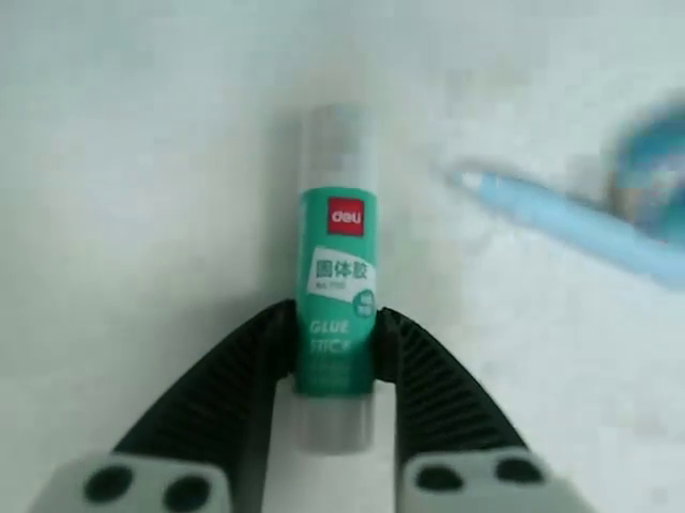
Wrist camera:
**How far off is the surface at (516, 83) from the surface at (369, 205) (centimetres)? Just the number.**
8.6

**does the camera sit more than 8.2 cm from the surface at (173, 61)
True or false?**
true

**Looking at this photo, what's the depth of the light blue pen at (578, 223) (centimetres)? Just the number.**
17.2

**Given 8 cm, is the surface at (54, 267) nearer the camera than that? True or false?**
false

**So how far away from us is the surface at (369, 205) in this picture (centimetres)? Just the number.**
14.1

**depth of the surface at (516, 83)
I need it in centimetres. Just the number.**
18.2

**Distance of the surface at (351, 196) from the lens (centimetres)? Just the number.**
14.0

**What distance is the surface at (250, 32) from the camera at (centimetres)? Just the number.**
17.5

